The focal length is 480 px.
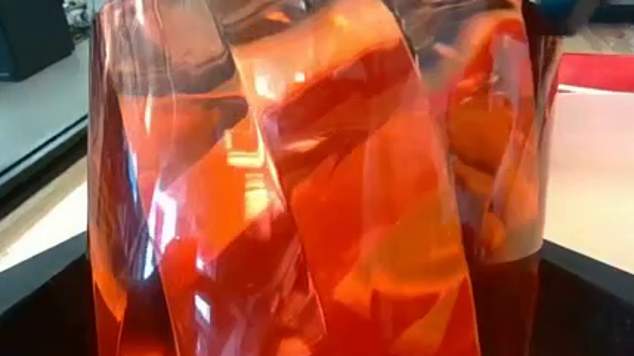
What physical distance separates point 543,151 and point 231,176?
51mm

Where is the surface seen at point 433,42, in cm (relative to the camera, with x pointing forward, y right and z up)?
(6.8, 1.6, 1.9)

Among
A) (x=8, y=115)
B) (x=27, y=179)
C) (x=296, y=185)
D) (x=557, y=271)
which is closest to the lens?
(x=296, y=185)

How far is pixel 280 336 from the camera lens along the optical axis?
0.208 ft

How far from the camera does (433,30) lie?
6.8cm

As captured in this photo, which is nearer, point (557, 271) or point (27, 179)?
point (557, 271)

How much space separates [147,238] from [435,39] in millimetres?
48

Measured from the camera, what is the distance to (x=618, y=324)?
76 mm

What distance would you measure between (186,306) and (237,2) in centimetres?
4.2

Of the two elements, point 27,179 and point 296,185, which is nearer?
point 296,185

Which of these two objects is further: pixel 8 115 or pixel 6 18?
pixel 6 18

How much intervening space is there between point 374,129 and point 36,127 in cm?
278.1

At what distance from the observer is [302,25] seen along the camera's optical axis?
0.064m

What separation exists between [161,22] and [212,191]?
25 mm

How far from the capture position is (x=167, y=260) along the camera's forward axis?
0.063m

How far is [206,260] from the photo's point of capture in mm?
62

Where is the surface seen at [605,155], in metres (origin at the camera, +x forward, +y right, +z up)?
(0.280, 0.156, 0.012)

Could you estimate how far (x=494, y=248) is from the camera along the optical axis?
0.236ft

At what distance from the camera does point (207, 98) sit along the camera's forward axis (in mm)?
63

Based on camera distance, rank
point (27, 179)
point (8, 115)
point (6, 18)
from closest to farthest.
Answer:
point (27, 179) → point (8, 115) → point (6, 18)

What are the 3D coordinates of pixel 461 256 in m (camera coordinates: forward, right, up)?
(0.069, 0.020, -0.011)

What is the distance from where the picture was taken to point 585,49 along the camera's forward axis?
0.483 meters

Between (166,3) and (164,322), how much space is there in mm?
45
